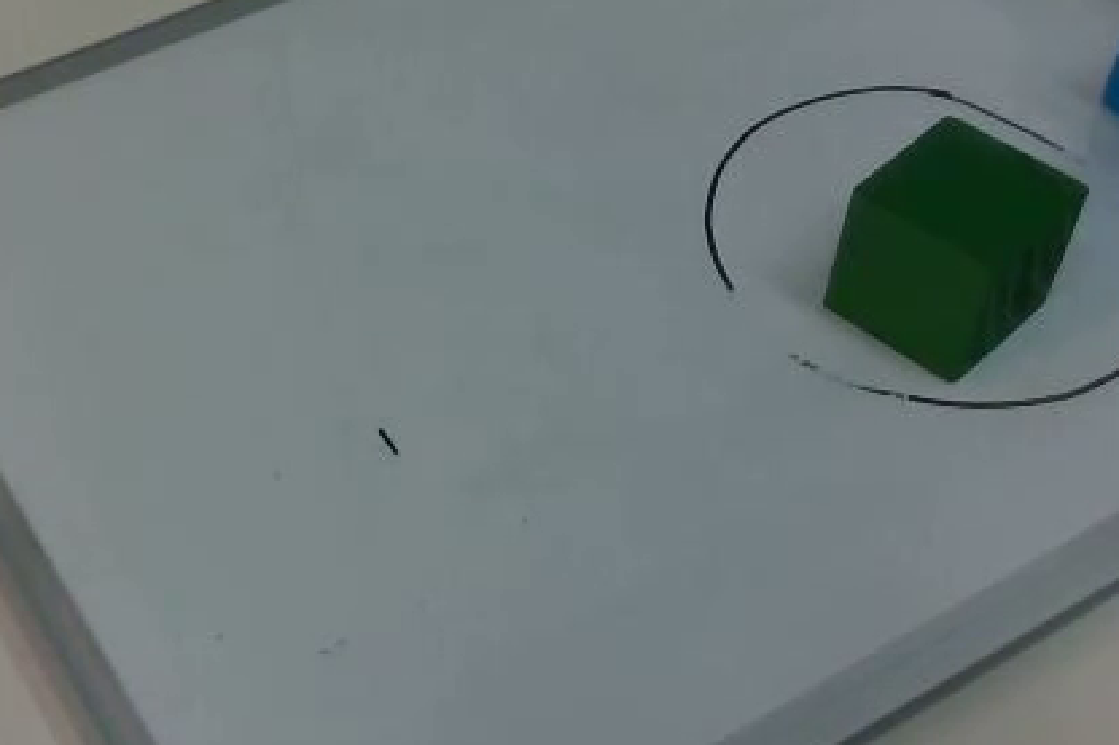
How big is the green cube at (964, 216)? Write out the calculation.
True size ~ 6.9 cm
Edge pixels: (895, 350), (1003, 142)
Size in the image = sqrt((1003 - 895)**2 + (350 - 142)**2) = 234 px
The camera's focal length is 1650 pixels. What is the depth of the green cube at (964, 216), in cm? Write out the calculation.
Depth = focal length * true size / size in the image = 1650 * 6.9 / 234 = 48.7 cm
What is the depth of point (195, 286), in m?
0.554
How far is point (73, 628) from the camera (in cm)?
46.8
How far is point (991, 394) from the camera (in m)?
0.508
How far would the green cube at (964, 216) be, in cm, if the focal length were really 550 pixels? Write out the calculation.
Depth = focal length * true size / size in the image = 550 * 6.9 / 234 = 16.2 cm
